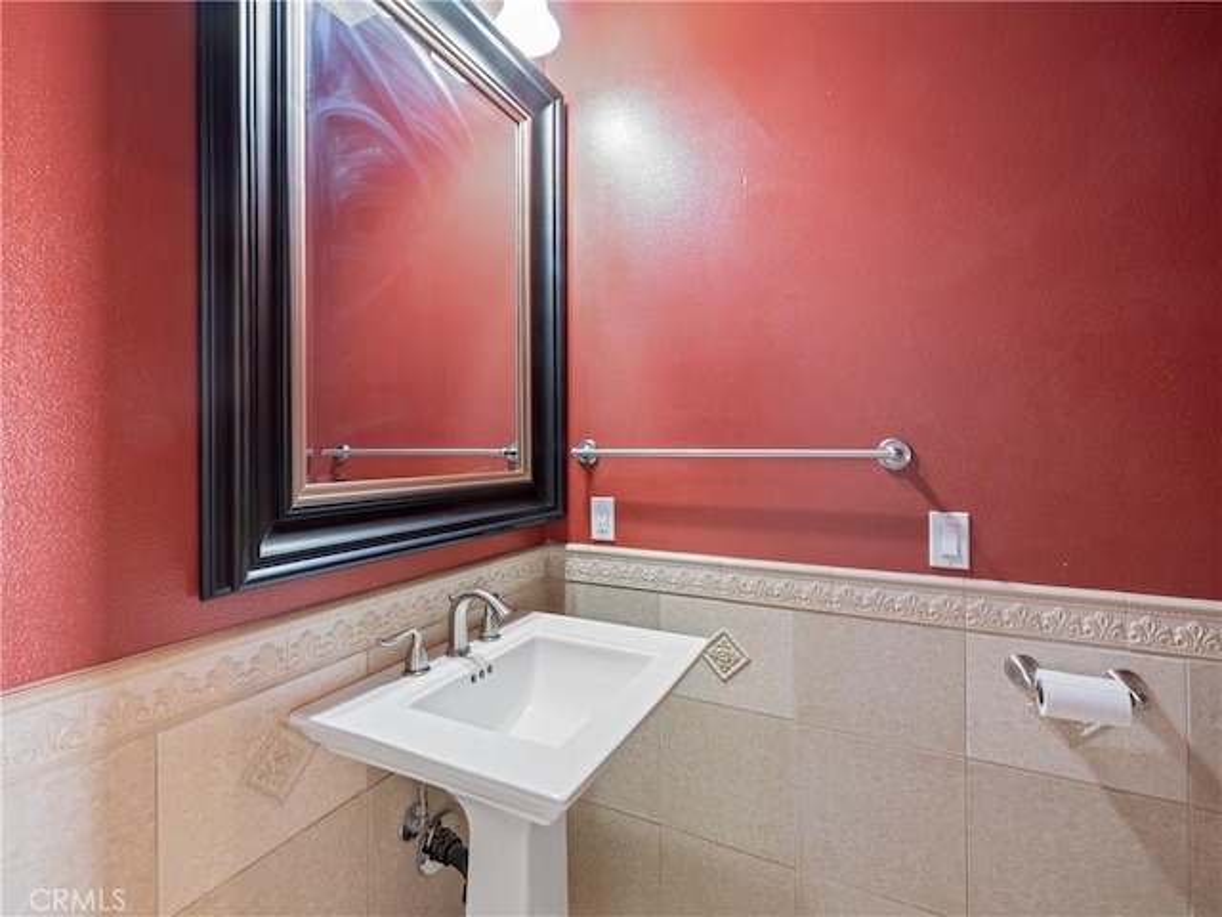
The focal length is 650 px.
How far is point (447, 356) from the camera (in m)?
1.140
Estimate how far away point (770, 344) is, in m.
1.119
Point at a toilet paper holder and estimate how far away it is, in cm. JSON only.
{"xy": [1121, 675], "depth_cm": 90.7}
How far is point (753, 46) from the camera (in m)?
1.131
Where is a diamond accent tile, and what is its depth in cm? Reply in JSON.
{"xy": [279, 765], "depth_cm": 79.4}
